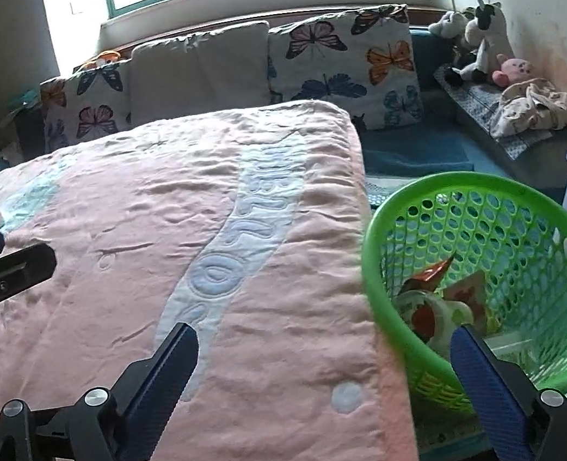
Pixel [424, 457]: less than 79 cm from camera? Write 1 for yes and 0 for no.
Answer: 1
Pixel [307, 84] — depth (centimetres)? Answer in a sentence.
Answer: I'd say 113.6 cm.
What's the spatial distance between pixel [161, 391] and pixel [405, 162] (centimetres)? Tell me briefly.
Answer: Roughly 98.7 cm in a straight line.
Which is at less depth: pixel [405, 162] or pixel [155, 47]? Answer in a sentence.
Answer: It's pixel [405, 162].
What's the distance from my viewpoint to pixel [427, 376] (centimetres)? Tell me briefly.
Answer: Approximately 21.4 cm.
How far does the camera sit from pixel [471, 167] (centimetres)? Answer in a sentence.
Answer: It's about 86.5 cm away.
